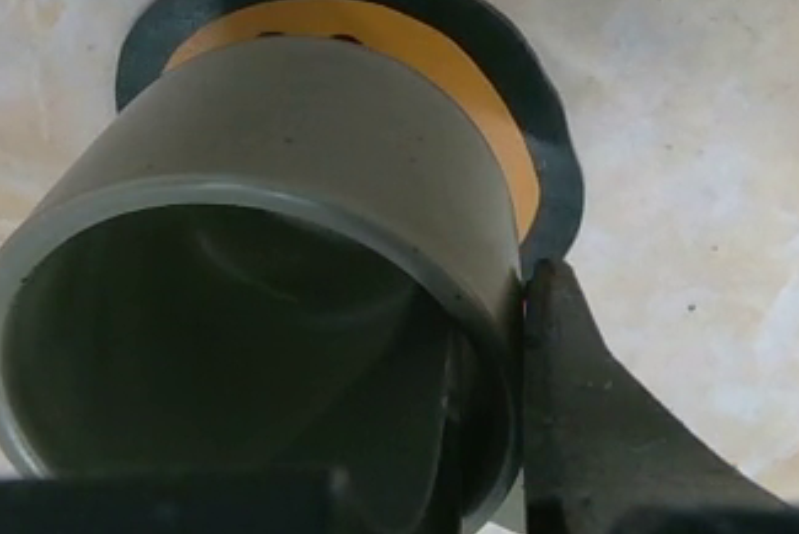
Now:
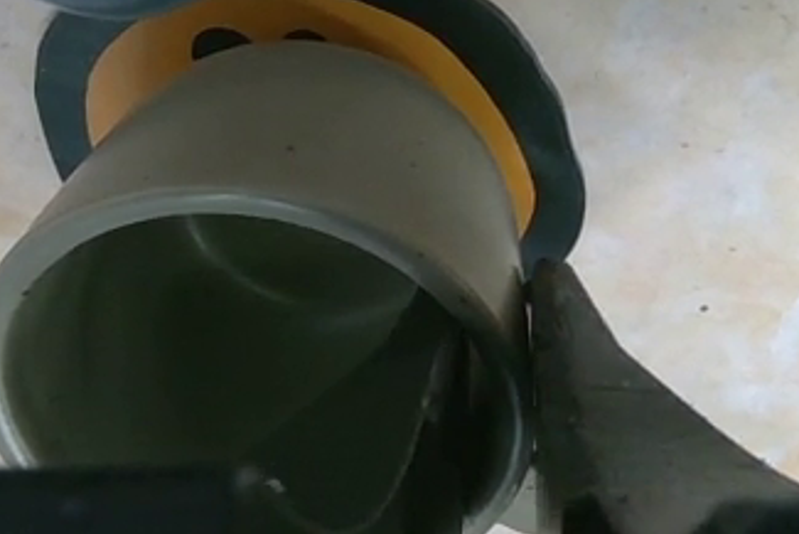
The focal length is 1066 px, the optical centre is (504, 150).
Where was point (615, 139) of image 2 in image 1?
[608, 140]
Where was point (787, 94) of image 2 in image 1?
[755, 99]
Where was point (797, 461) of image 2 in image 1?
[784, 469]
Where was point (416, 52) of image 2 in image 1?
[435, 54]
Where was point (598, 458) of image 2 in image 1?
on the gripper
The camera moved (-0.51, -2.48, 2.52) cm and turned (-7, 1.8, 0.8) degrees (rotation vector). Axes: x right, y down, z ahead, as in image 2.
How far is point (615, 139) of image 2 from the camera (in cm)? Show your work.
In image 1: (608, 140)
Lens distortion: small
With the camera's turn undone = (608, 140) rotated by (7, -1.8, -0.8) degrees = (574, 8)
Shift in y = 8 - 139 = -131 px
Pixels from centre = 8 - 150 = -142 px
Depth = (focal length * move down - pixels from centre * move ahead) / shift = (1066 * (-2.48) - (-142) * 2.52) / (-131) = (-2643.68 - (-357.84)) / (-131) = -2285.84 / (-131) = 17.4 cm
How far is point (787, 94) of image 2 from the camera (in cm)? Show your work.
In image 1: (755, 99)
Lens distortion: small
With the camera's turn undone = (755, 99) rotated by (7, -1.8, -0.8) degrees = (721, -35)
Shift in y = -35 - 94 = -129 px
Pixels from centre = -35 - 150 = -185 px
Depth = (focal length * move down - pixels from centre * move ahead) / shift = (1066 * (-2.48) - (-185) * 2.52) / (-129) = (-2643.68 - (-466.2)) / (-129) = -2177.48 / (-129) = 16.9 cm
